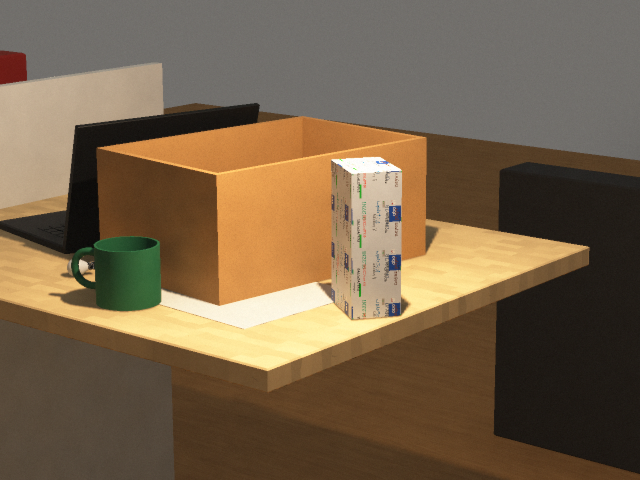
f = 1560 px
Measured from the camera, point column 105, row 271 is 196 centimetres away.
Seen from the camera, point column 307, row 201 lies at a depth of 206 centimetres.
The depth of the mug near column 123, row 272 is 195 centimetres.
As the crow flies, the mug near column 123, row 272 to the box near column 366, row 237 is 31 centimetres.
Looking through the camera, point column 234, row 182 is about 196 centimetres away.
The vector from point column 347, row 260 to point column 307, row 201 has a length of 16 centimetres.
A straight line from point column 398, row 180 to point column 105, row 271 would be 39 centimetres long.
